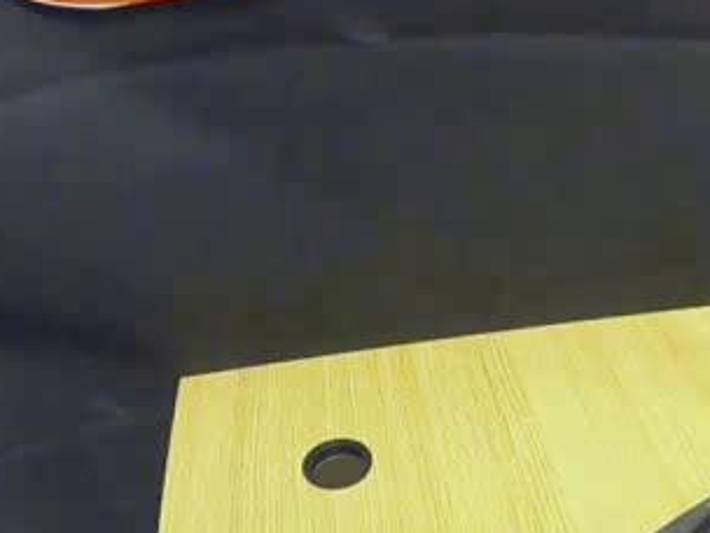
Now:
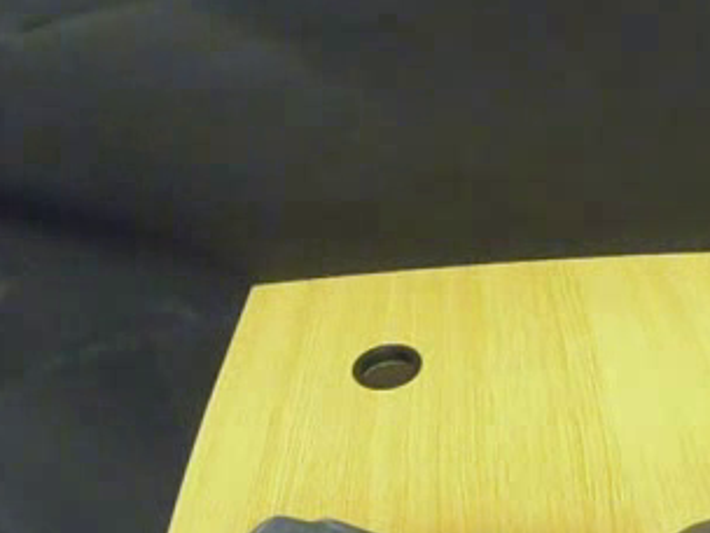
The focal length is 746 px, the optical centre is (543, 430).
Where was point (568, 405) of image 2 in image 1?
[524, 488]
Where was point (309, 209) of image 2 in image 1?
[239, 297]
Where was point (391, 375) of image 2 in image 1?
[342, 470]
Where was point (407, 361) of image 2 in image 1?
[356, 454]
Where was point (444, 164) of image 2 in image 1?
[376, 248]
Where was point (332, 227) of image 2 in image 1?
[263, 314]
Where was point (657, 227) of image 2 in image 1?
[583, 295]
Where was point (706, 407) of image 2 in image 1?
[654, 479]
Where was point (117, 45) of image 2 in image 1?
[33, 135]
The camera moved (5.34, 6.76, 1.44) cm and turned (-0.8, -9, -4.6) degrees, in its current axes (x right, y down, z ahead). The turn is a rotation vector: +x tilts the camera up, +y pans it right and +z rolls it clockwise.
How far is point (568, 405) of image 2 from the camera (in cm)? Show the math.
Same point in image 1: (524, 488)
Lens distortion: too large to triangulate
Depth by eye ~ 56.8 cm
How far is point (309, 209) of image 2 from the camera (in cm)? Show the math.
Same point in image 1: (239, 297)
Lens distortion: too large to triangulate
Depth by eye ~ 61.4 cm
